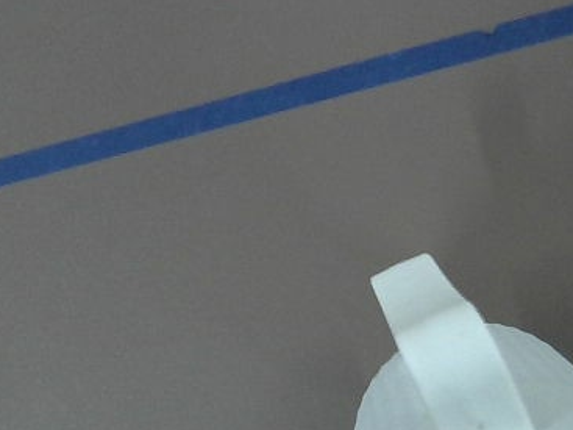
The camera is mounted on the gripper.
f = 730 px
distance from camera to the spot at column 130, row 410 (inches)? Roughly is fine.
11

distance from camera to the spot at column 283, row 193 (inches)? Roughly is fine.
10

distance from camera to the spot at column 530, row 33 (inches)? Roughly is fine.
10

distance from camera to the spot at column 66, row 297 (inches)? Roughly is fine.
11

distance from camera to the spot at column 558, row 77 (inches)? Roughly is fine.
10

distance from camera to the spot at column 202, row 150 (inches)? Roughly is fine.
10

